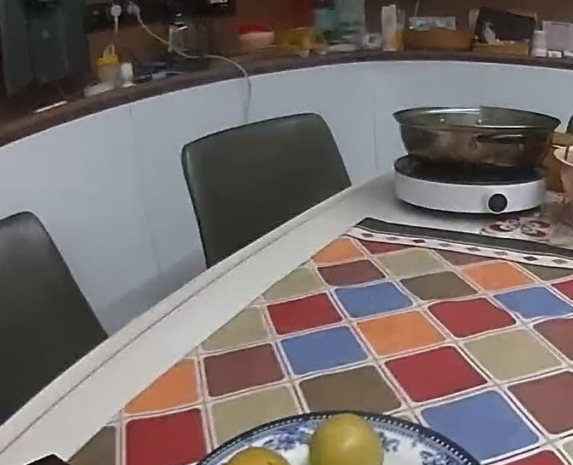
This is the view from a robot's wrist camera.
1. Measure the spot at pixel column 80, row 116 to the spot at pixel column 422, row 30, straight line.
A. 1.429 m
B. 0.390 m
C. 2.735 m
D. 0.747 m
A. 1.429 m
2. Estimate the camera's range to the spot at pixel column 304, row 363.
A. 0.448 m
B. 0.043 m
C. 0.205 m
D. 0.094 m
A. 0.448 m
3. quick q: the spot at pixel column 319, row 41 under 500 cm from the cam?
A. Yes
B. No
A. Yes
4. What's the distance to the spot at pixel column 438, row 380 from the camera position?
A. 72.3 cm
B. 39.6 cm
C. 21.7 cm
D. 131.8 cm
B. 39.6 cm
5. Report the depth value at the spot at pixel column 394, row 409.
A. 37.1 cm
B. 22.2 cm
A. 37.1 cm
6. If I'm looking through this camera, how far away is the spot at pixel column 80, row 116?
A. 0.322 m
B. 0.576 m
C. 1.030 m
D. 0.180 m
C. 1.030 m
